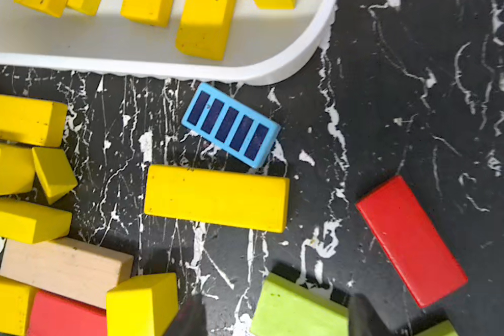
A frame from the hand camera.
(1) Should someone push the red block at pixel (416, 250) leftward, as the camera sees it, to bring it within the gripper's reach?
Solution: yes
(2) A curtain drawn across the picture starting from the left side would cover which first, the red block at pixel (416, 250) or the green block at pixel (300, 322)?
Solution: the green block
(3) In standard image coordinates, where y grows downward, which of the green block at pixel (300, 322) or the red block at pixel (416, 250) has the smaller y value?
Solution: the red block
